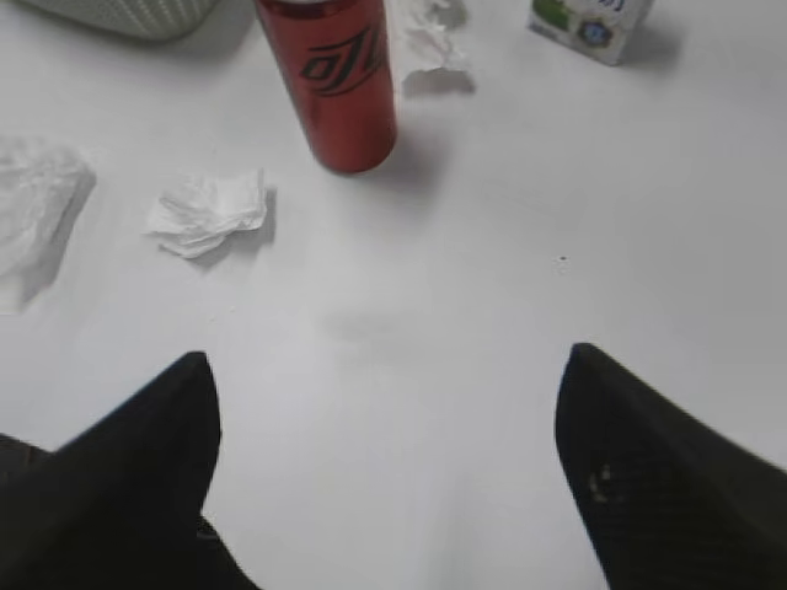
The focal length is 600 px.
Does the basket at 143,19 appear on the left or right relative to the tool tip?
left
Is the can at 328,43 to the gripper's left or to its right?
left
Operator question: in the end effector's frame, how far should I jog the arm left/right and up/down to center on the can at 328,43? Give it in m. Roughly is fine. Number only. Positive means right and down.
-0.02, -0.06
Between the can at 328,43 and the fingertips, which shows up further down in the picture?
the fingertips
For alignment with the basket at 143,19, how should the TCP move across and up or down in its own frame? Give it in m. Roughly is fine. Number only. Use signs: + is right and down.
-0.15, -0.06
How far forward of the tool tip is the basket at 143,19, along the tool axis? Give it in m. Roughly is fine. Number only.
0.31
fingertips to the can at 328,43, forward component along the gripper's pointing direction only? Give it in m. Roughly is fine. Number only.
0.17
